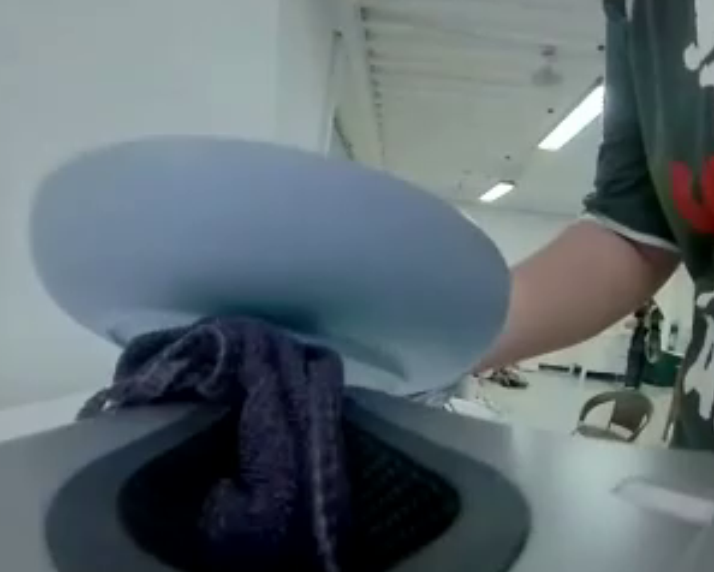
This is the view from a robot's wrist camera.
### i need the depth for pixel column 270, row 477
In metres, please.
0.092 metres.

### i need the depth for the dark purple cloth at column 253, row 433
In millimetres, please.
94 millimetres.

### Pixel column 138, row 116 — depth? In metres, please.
0.550 metres.

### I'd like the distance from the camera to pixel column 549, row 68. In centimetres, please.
216.2 centimetres.

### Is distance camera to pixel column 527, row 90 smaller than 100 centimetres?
No.

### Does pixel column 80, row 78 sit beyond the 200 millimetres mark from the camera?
Yes.

